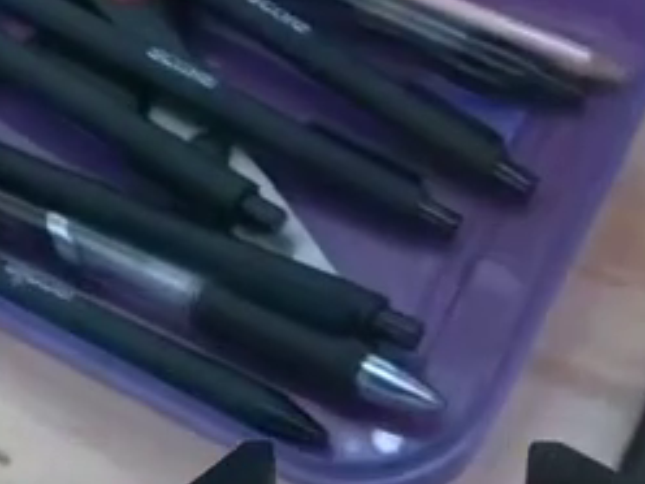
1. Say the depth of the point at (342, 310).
16.6cm
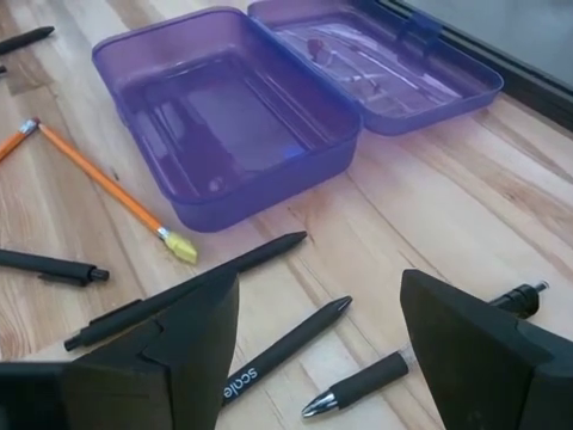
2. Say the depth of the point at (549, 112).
30.5cm
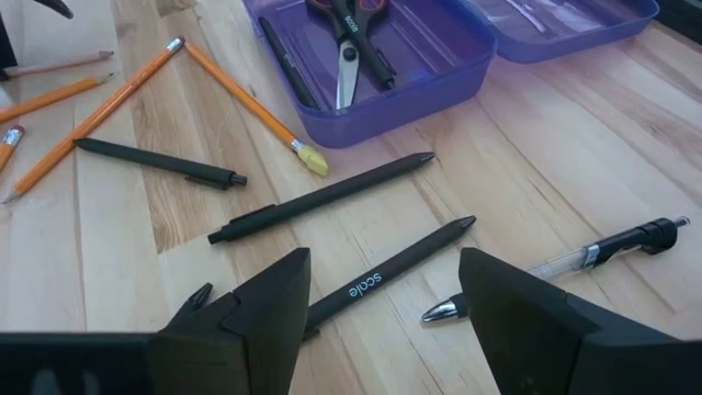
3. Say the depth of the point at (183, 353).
4.0cm
